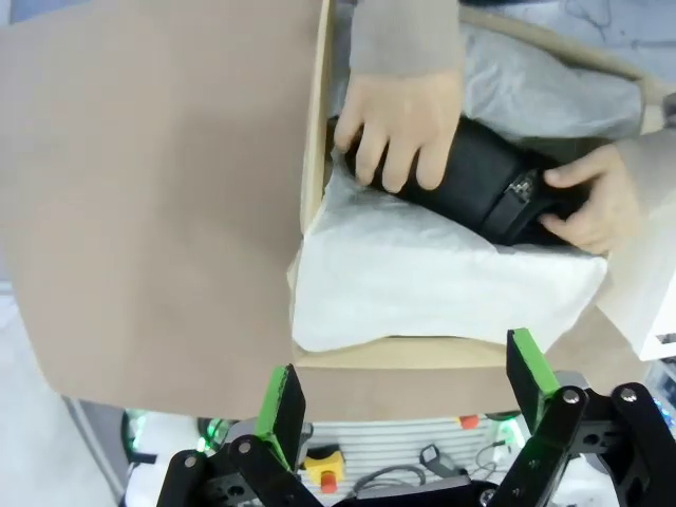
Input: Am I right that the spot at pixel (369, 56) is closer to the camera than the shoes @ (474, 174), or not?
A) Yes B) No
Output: A)
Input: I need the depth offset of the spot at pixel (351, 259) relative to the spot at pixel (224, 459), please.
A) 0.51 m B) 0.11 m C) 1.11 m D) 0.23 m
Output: D)
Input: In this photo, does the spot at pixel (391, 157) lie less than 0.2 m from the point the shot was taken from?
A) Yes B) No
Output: B)
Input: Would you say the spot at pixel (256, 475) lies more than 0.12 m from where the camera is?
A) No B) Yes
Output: A)
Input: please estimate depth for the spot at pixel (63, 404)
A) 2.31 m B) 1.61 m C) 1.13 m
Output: B)
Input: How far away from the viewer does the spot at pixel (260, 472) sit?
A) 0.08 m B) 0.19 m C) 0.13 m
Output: A)
